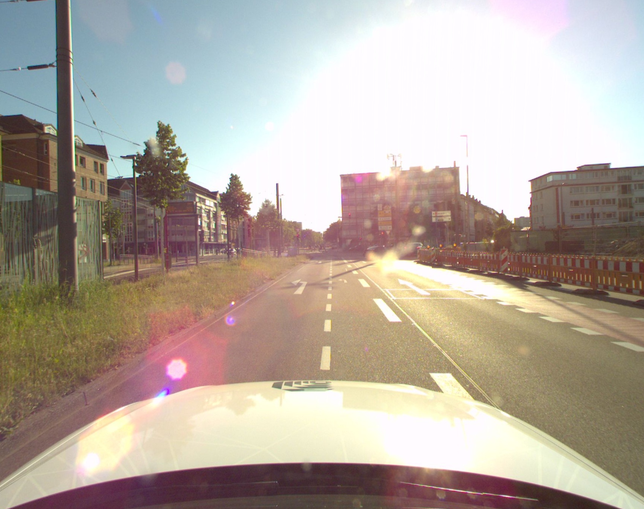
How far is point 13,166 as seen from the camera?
42994 mm

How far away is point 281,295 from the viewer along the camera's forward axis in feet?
36.5

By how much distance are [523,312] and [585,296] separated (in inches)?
157

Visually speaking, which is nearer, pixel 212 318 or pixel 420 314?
pixel 212 318

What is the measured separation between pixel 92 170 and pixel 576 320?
63.6 metres

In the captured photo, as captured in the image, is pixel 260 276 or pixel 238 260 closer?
pixel 260 276

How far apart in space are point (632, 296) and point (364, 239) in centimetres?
6616

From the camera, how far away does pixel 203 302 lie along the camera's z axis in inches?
327

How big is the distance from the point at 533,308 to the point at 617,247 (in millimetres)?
23611

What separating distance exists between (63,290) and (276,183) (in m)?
33.0

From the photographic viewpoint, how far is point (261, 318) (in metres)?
7.54

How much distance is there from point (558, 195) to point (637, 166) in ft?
50.9

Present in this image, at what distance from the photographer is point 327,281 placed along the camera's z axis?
1539 cm

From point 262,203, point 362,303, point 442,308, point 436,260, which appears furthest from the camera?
point 262,203

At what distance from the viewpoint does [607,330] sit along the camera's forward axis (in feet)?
22.1

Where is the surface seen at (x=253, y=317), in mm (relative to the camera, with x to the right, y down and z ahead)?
(-1493, 1329, 7751)

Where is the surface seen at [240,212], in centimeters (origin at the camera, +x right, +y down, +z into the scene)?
(-493, -249, 2118)

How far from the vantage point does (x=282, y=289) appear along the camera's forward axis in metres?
12.6

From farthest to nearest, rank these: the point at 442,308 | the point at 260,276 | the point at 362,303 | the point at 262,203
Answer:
the point at 262,203 → the point at 260,276 → the point at 362,303 → the point at 442,308

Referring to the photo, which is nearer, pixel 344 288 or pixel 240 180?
pixel 344 288

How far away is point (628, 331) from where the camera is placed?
262 inches

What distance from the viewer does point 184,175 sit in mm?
11781

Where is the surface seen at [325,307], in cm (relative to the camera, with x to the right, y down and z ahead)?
(5, 127, 898)
